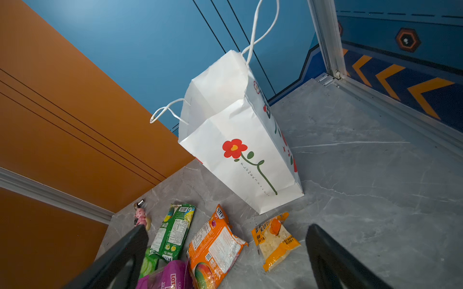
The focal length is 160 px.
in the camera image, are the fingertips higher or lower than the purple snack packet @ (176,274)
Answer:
higher
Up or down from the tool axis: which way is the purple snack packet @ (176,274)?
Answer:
down
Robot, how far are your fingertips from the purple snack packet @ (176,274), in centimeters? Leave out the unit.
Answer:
35.9
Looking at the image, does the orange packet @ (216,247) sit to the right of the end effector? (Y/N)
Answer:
N
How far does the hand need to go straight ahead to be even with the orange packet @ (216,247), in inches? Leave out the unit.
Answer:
6.4
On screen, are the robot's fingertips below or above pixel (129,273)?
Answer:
above
